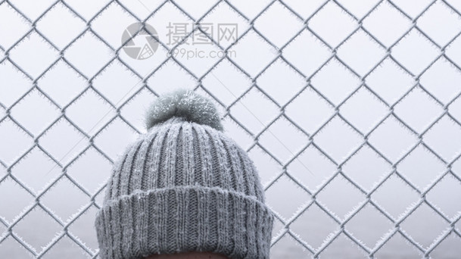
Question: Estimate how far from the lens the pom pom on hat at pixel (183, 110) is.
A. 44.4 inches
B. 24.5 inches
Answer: A. 44.4 inches

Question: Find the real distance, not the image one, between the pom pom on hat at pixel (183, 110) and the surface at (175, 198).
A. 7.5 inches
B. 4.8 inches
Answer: B. 4.8 inches

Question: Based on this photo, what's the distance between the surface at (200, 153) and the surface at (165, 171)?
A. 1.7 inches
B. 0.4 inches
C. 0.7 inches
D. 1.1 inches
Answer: A. 1.7 inches

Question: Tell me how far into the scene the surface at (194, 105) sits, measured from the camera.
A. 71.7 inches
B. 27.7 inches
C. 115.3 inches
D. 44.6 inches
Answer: D. 44.6 inches

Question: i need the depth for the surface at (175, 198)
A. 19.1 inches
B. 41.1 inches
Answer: B. 41.1 inches

